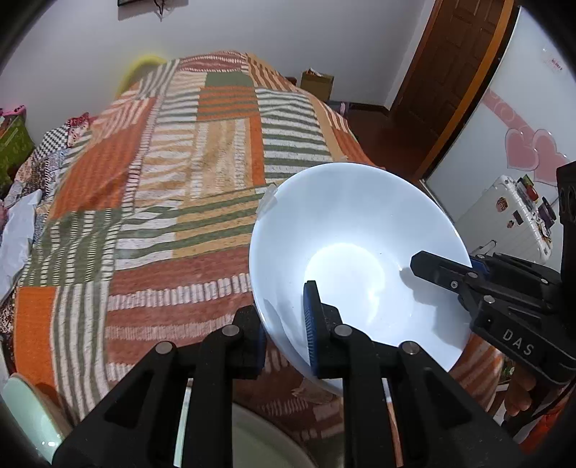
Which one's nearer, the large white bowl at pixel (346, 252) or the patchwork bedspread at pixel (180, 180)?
large white bowl

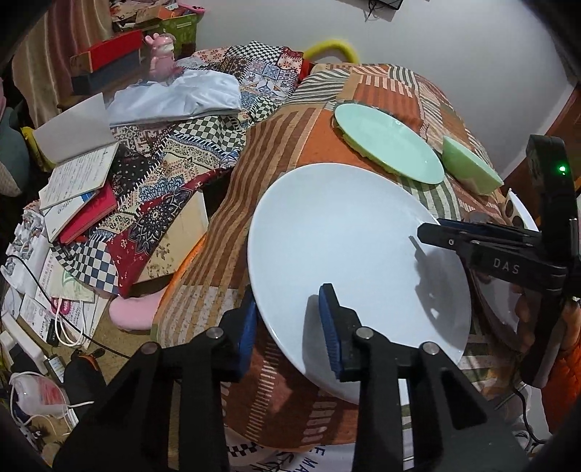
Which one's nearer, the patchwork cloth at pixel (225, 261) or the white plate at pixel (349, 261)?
white plate

